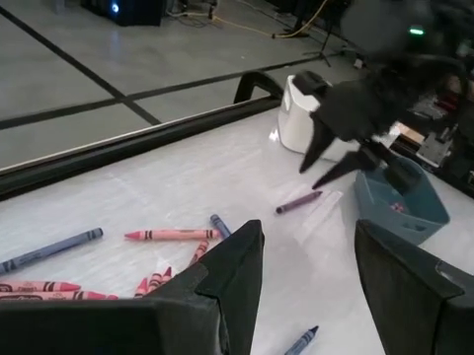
lateral correction for the pink-red crayon seen at (30,287)	19 cm left.
the dark blue crayon seen at (218,223) L/R	Left.
Aim at the pink-red crayon seen at (30,287) image vertical direction	Down.
